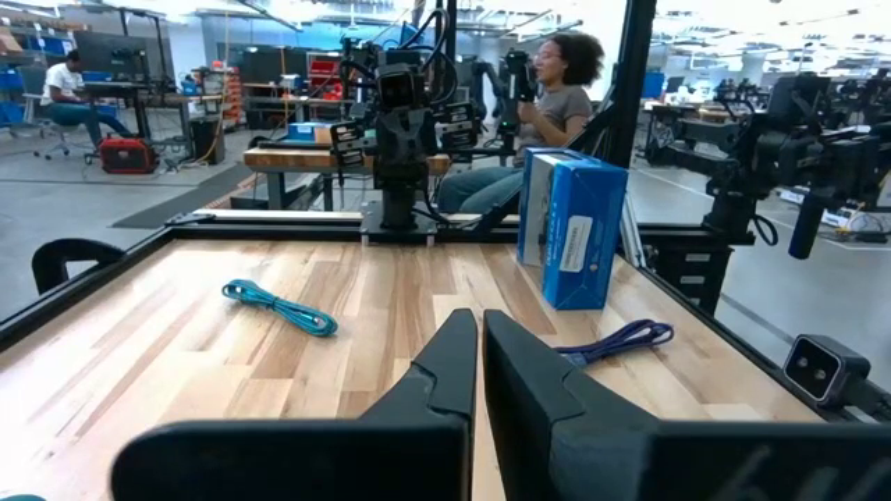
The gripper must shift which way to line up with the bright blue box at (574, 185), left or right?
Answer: Hmm, right.
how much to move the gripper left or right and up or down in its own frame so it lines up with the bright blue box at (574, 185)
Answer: Move 0.127 m to the right and 0.043 m down.
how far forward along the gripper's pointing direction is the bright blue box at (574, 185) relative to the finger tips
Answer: About 0.395 m.
